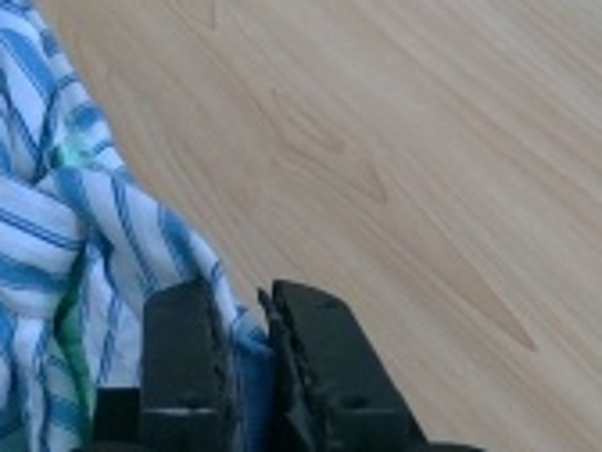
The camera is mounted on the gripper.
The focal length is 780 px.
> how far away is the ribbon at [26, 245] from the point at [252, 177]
18.6 cm
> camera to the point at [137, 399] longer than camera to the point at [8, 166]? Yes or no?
no
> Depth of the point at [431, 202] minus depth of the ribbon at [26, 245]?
20.0 cm
